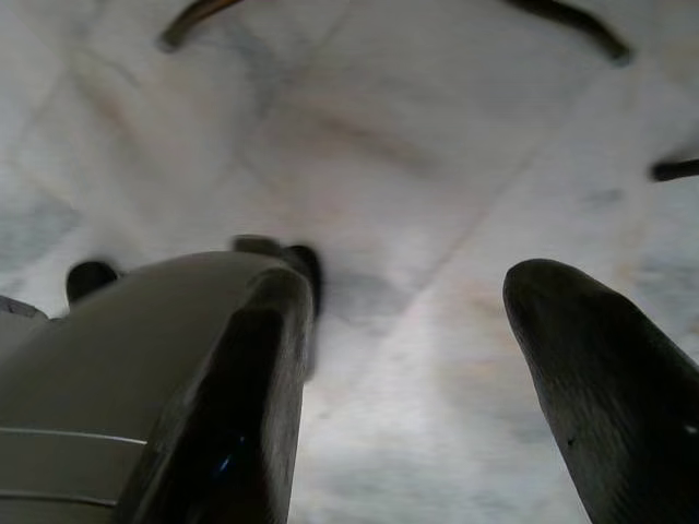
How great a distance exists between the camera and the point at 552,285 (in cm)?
8.4

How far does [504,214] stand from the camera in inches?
23.95

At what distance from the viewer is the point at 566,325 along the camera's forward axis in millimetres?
75

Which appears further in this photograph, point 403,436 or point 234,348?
point 403,436

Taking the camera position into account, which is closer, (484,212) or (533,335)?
(533,335)

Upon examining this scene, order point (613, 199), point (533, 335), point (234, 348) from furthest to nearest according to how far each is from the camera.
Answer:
point (613, 199) > point (533, 335) > point (234, 348)

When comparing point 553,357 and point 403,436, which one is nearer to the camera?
point 553,357

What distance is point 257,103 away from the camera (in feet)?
1.981

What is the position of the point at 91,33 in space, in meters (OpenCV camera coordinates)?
(-0.354, -0.306, 0.605)

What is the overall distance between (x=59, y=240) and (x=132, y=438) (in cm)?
68.5

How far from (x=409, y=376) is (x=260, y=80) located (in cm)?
46.1

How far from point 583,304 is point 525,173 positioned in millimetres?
578

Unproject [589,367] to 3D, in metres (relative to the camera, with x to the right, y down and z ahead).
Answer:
(0.037, 0.017, 0.067)

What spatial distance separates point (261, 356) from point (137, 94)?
2.162ft

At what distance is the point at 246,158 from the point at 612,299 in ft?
1.926

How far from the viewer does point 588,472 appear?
6.8 centimetres

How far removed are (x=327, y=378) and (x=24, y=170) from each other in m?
0.521

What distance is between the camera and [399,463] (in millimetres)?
645

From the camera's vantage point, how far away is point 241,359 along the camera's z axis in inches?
2.41

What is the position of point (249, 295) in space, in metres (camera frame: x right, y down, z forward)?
(-0.017, 0.007, 0.075)

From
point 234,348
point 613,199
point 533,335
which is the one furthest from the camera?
point 613,199

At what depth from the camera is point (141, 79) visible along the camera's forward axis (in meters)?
0.607

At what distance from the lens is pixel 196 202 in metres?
0.619
